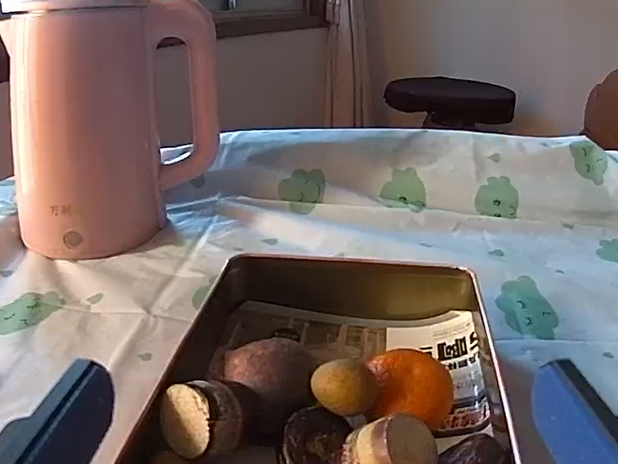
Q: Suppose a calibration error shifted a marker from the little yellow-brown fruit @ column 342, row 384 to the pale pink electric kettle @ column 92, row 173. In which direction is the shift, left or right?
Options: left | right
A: left
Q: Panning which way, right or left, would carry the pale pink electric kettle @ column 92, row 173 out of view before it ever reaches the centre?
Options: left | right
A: right
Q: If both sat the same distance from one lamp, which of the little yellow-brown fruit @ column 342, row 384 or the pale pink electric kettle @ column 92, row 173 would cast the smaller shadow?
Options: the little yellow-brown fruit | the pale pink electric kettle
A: the little yellow-brown fruit
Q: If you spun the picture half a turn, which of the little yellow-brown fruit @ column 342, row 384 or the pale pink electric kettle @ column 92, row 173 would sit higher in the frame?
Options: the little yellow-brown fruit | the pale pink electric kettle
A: the little yellow-brown fruit
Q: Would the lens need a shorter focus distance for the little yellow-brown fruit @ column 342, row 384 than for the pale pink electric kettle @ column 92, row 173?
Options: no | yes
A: yes
